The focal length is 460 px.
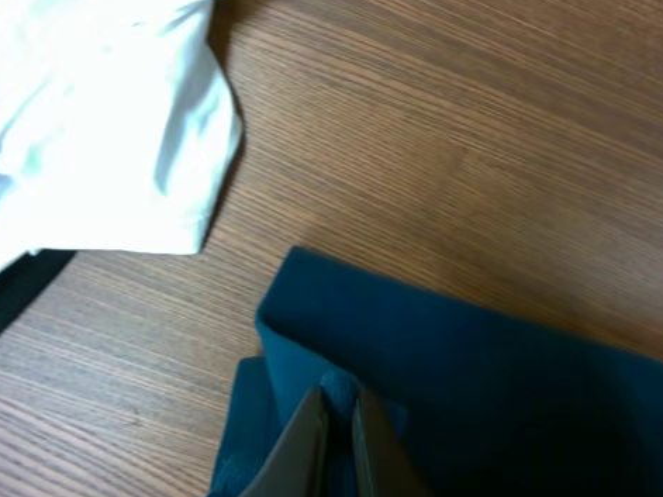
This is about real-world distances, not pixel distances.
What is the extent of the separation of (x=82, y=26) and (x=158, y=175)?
0.215ft

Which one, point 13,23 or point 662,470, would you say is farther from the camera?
point 662,470

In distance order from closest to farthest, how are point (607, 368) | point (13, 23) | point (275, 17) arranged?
1. point (13, 23)
2. point (275, 17)
3. point (607, 368)

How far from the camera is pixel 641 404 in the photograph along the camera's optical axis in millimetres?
237

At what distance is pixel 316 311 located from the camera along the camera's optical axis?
0.756 feet

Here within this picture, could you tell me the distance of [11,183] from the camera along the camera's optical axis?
0.652 ft

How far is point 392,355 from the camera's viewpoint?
231mm

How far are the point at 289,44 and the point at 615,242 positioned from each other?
0.195 metres

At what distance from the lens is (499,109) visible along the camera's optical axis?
223mm

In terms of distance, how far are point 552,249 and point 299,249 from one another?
13.1cm

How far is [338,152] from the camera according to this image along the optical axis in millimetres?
227

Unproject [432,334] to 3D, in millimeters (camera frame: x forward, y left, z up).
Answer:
(233, -52, -44)

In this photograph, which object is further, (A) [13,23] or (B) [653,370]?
(B) [653,370]

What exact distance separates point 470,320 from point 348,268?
6.9 cm

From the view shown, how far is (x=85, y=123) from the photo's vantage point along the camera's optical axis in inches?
7.43

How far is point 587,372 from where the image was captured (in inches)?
9.34

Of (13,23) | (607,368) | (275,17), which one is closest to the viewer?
(13,23)

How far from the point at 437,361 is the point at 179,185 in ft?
0.500

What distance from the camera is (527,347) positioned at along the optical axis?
237 millimetres

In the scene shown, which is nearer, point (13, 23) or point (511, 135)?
point (13, 23)

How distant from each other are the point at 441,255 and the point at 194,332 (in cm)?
13.4

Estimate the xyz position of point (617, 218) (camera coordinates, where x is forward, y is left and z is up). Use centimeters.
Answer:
(23.1, -14.9, 1.5)

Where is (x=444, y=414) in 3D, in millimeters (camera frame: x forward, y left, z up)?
(236, -59, -87)
